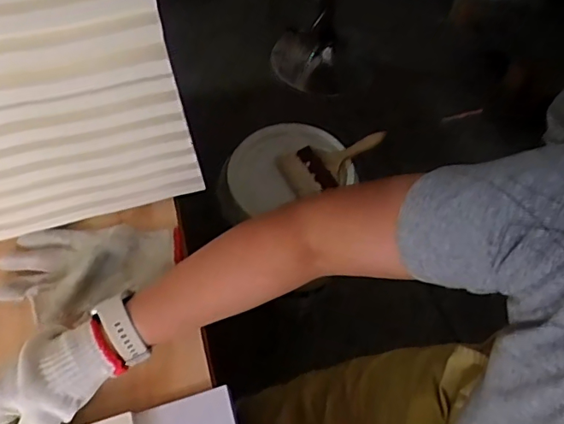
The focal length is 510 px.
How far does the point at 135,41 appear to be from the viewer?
1.225ft

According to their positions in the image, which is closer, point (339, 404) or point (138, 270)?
point (138, 270)

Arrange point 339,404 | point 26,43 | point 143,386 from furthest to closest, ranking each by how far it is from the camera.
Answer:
point 339,404, point 143,386, point 26,43

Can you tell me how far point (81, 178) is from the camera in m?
0.484

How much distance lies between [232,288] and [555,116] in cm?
126.5

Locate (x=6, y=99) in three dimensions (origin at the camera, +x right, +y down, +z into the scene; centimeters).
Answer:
(-20.7, -8.4, 38.6)

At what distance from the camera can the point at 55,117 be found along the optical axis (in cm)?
40.8

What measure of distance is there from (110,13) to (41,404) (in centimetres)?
28.6

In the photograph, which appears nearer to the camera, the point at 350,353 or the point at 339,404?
the point at 339,404

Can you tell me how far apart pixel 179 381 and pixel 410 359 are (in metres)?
0.312

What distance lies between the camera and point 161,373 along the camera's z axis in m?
0.457

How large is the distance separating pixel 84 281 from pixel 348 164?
635 mm

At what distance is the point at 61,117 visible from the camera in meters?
0.411

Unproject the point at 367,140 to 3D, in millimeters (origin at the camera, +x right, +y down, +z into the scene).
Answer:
(161, -134, 964)

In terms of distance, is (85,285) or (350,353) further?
(350,353)

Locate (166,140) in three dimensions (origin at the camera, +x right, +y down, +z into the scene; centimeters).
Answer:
(-10.5, -6.5, 46.7)

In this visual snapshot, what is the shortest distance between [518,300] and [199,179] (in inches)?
13.07

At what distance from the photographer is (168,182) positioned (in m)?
0.520

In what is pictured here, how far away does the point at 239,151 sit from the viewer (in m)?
0.962

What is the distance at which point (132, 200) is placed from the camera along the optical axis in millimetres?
531

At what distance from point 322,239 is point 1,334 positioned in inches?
12.02

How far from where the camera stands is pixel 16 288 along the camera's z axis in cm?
48.8

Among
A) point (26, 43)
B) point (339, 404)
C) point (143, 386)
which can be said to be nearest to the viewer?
point (26, 43)
